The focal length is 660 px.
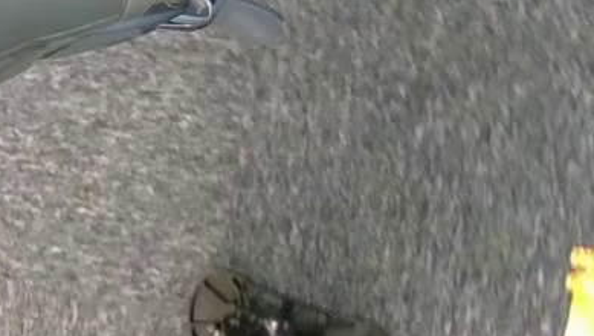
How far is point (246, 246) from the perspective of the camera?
1.325 ft

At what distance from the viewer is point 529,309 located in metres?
0.345

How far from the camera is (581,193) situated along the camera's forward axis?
332 mm

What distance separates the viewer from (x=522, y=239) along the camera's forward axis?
34.4 centimetres
